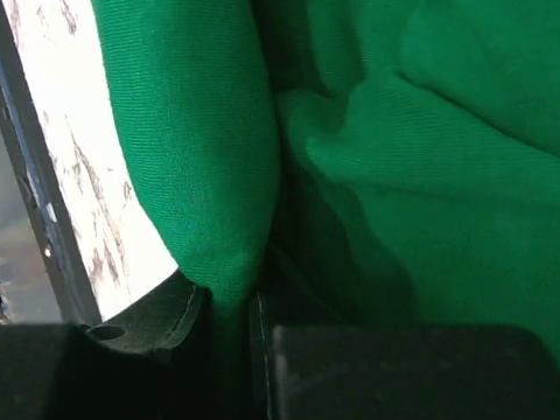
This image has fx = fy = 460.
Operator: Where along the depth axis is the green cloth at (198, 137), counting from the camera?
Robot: 9.4 cm, roughly.
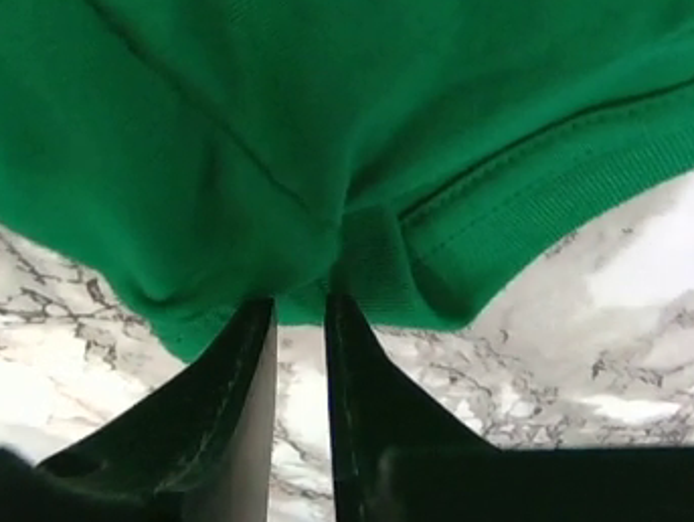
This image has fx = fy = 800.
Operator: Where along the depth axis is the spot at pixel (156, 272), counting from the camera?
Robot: 13.1 cm, roughly.
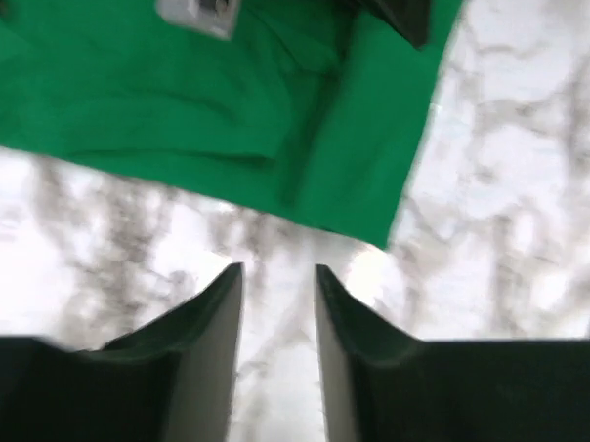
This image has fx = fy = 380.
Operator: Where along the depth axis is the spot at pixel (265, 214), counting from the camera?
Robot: 28.9 cm, roughly.
